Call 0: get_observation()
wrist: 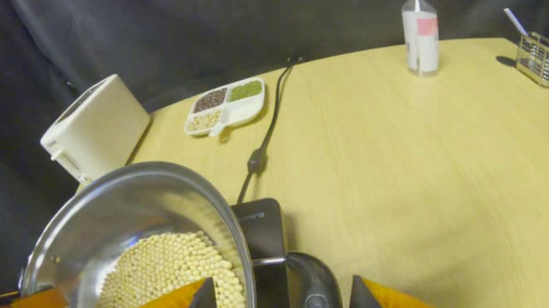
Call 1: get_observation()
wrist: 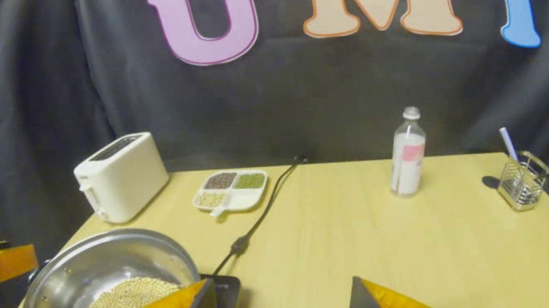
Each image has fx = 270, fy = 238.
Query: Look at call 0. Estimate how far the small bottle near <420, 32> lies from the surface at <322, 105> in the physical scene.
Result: roughly 19.8 centimeters
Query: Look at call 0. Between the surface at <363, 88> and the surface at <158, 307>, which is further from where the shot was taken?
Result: the surface at <363, 88>
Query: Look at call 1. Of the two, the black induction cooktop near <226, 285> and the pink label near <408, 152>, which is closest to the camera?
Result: the black induction cooktop
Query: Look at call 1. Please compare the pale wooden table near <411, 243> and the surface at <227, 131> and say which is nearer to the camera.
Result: the pale wooden table near <411, 243>
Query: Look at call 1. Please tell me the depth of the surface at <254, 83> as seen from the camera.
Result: roughly 57.1 centimeters
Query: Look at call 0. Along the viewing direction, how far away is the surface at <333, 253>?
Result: roughly 20.8 centimeters
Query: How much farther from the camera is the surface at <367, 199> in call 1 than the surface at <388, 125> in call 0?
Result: 14.1 centimeters
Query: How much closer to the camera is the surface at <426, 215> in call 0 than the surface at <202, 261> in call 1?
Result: 15.8 centimeters
